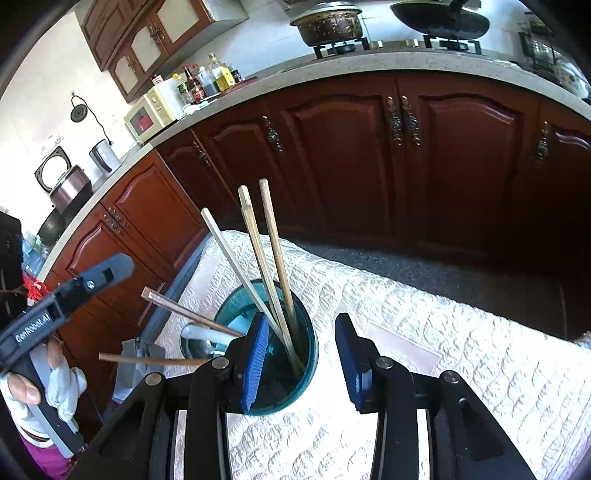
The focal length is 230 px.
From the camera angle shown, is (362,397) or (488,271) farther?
(488,271)

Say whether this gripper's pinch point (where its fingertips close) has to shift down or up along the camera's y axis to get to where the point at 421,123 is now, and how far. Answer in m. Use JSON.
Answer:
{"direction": "up", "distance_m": 0.394}

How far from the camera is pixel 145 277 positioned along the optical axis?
3.536 ft

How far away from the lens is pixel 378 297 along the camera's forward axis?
0.257 meters

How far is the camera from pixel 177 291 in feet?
4.127

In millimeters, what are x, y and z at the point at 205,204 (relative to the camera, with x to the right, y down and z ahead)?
(-543, -339, 1230)

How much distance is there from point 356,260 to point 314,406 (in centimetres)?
79.7

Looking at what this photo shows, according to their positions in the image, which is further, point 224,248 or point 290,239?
point 290,239

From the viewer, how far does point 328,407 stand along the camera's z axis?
23.8 centimetres

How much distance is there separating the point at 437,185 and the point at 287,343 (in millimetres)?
634

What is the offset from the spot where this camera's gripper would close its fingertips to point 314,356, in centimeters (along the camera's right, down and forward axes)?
(1.2, 3.8, 4.1)

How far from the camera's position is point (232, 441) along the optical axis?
23.8 centimetres

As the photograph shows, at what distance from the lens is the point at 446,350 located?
20.0cm

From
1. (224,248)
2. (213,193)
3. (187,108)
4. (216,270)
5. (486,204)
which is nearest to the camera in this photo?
(224,248)

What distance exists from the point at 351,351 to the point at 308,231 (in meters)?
0.973

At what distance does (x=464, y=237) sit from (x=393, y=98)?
532mm

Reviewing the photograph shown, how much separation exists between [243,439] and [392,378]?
0.283 metres

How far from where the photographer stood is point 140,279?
1.051m

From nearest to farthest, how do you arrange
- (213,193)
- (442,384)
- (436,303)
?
(442,384) → (436,303) → (213,193)

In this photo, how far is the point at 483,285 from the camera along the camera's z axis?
0.681m

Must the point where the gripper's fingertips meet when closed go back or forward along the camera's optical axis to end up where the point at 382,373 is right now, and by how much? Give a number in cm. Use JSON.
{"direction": "back", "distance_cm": 5.7}

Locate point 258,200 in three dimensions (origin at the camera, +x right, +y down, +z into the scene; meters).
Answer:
(-0.181, -0.283, 1.005)

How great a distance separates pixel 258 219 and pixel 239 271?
3.162 feet

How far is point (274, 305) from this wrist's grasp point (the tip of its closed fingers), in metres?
0.080

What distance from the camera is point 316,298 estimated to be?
304 mm

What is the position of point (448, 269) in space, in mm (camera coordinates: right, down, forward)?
(617, 29, 785)
